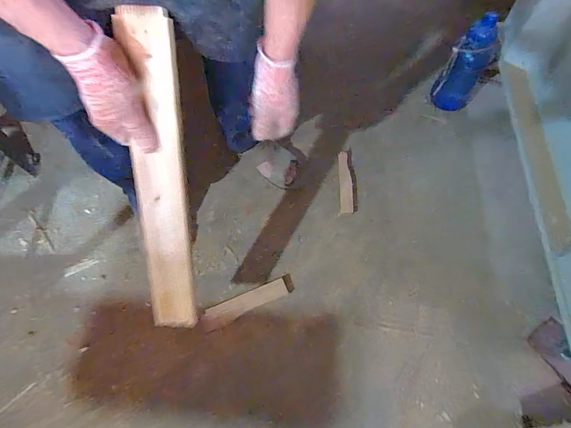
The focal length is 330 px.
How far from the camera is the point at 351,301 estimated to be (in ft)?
2.388

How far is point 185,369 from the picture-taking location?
0.677 meters

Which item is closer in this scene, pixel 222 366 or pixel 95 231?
pixel 222 366

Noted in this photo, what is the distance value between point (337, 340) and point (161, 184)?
47.9 centimetres

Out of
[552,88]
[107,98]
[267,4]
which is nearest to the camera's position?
[107,98]

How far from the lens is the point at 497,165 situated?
84.4cm

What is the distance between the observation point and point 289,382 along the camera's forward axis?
0.669m

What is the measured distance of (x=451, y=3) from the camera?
1350mm

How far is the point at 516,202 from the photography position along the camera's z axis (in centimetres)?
77.2

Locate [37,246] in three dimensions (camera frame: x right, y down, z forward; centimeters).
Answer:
(-58.1, 7.6, 77.3)

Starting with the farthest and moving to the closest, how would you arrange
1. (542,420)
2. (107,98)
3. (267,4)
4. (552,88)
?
(552,88), (542,420), (267,4), (107,98)

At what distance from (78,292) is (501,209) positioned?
99.9cm

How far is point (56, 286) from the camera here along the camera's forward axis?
727mm

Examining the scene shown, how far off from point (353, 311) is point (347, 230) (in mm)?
194

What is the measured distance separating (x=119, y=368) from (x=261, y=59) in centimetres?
65.2

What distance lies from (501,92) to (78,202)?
3.760 ft

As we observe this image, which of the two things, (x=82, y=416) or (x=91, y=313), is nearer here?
(x=82, y=416)

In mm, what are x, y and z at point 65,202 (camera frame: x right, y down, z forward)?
(-554, -30, 831)

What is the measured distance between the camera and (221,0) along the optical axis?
17.45 inches

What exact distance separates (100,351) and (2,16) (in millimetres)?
613

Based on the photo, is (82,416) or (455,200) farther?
(455,200)

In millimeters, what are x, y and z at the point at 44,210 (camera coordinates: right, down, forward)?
(-601, -9, 823)

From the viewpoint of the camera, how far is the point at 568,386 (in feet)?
2.140
